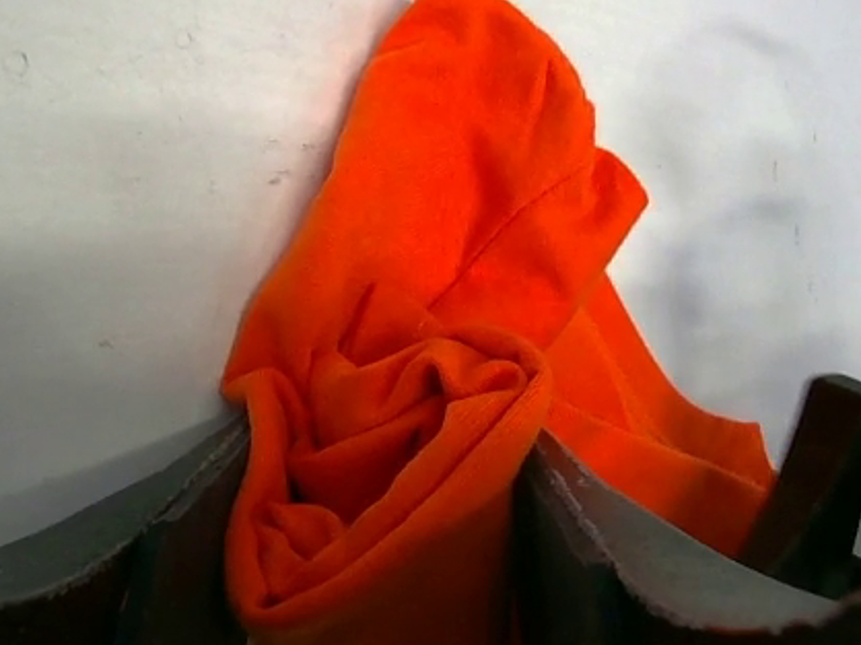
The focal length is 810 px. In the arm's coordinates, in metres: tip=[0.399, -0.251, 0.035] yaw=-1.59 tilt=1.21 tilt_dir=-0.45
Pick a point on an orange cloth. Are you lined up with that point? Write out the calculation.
Orange cloth: pixel (384, 417)
Where the gripper would land, going straight down: (387, 430)
Offset right in the picture ≈ -0.004 m
Offset up in the picture ≈ 0.003 m
Picture right, in the arm's axes = (cos(yaw), sin(yaw)) = (cos(-1.59), sin(-1.59)) = (-0.019, -1.000)
Picture up, in the arm's axes = (-sin(yaw), cos(yaw)) = (1.000, -0.019)
Move = offset right × picture right + offset up × picture up = -0.004 × (-0.019, -1.000) + 0.003 × (1.000, -0.019) = (0.003, 0.004) m
Target = tip + move = (0.399, -0.251) + (0.003, 0.004) = (0.402, -0.247) m
Distance to move = √(0.003² + 0.004²) = 0.005 m
Lined up (within 0.02 m)? 0.005 < 0.02, so yes
